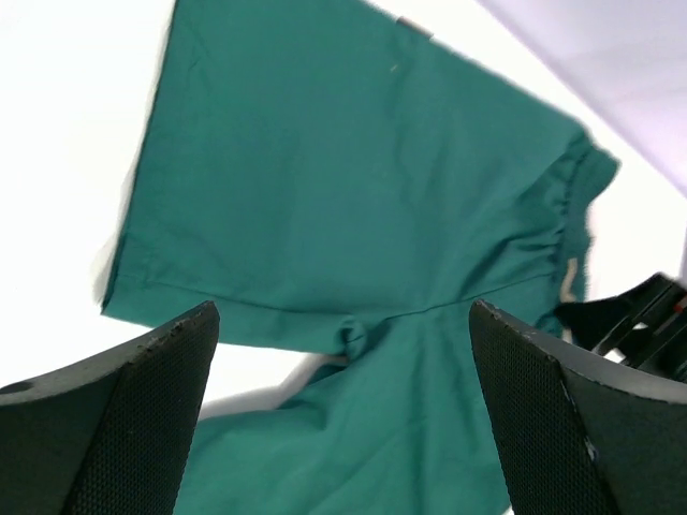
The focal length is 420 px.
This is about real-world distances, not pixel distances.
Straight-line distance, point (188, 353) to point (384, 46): 36 cm.
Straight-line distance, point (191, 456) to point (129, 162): 22 cm.
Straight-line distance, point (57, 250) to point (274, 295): 15 cm.
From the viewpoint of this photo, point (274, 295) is 34 cm away.
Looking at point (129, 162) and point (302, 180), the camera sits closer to point (129, 162).
